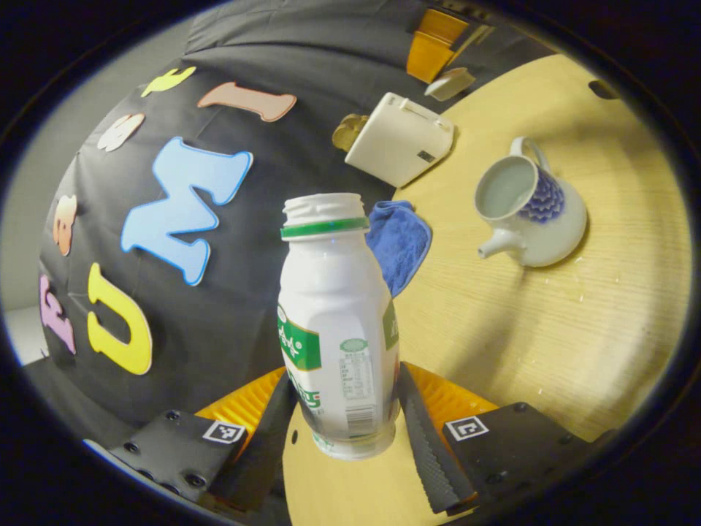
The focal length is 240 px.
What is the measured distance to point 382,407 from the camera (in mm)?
93

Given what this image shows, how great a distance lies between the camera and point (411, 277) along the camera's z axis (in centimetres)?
35.9

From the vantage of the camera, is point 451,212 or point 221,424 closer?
point 221,424

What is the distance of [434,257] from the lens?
32.5 cm

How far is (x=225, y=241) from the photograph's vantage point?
46.2 cm

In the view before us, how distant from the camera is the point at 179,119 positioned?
388mm

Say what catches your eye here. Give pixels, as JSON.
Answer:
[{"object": "white teapot", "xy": [529, 212]}, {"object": "wooden table", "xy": [567, 343]}]

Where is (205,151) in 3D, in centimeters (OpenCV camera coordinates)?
(-34.4, -30.9, 42.2)

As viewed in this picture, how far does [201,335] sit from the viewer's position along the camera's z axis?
18.08 inches

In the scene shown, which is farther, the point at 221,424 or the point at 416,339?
the point at 416,339

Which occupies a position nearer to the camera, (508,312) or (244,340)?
(508,312)

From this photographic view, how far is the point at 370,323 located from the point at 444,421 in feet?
0.192

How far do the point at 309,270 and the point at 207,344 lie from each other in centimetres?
55.2

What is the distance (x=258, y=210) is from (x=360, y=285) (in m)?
0.459

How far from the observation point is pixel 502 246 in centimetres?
14.2

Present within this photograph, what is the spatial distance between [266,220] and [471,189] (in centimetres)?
40.7

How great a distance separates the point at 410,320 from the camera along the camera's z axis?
31.9 centimetres

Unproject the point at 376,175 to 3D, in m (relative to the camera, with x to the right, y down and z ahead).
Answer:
(0.061, -0.226, 0.498)
